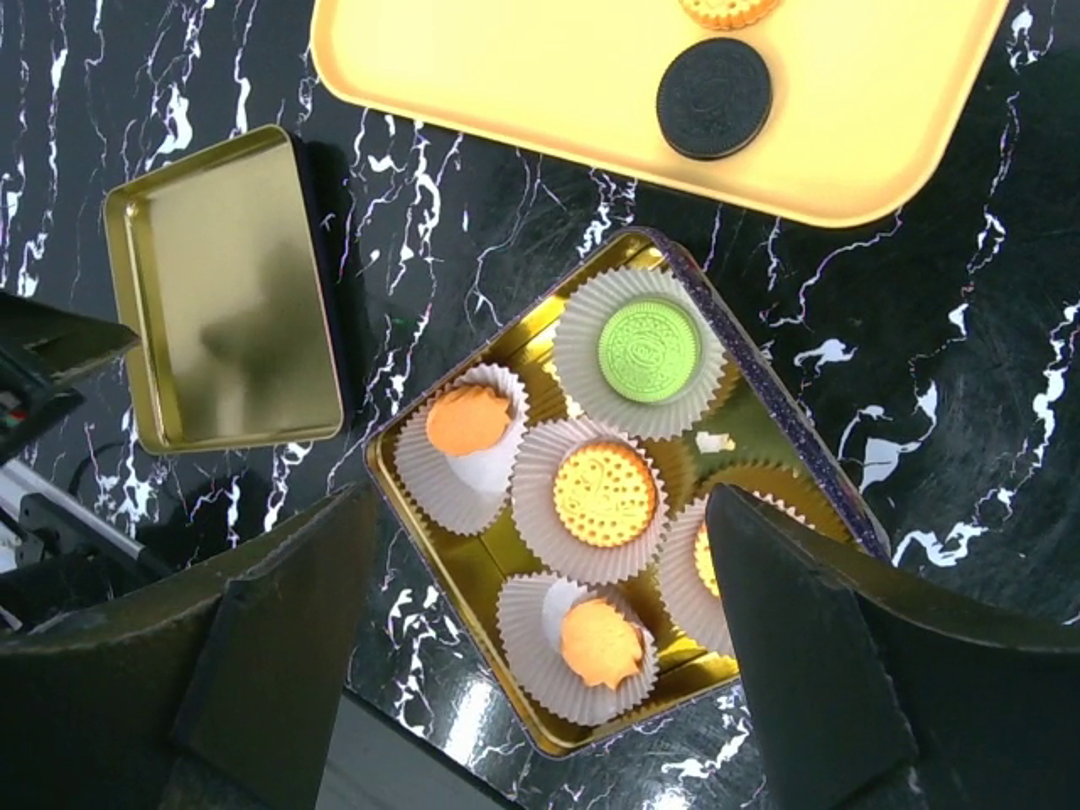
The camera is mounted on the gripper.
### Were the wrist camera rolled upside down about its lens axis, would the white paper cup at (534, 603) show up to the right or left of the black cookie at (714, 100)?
right

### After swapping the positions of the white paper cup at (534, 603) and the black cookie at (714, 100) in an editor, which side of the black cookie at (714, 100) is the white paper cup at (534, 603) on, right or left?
right

